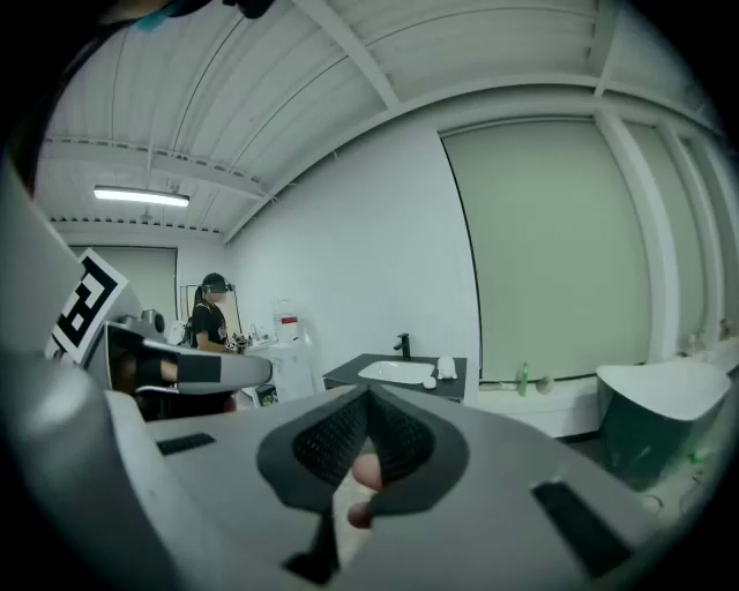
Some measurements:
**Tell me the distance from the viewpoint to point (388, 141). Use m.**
Somewhere near 1.167 m.

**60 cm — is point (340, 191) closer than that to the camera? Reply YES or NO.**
NO

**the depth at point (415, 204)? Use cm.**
About 110.5 cm.

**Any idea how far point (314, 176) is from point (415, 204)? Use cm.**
roughly 120.7 cm

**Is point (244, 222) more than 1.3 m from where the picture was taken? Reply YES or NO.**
YES

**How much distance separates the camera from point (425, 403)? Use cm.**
That's 8.4 cm.

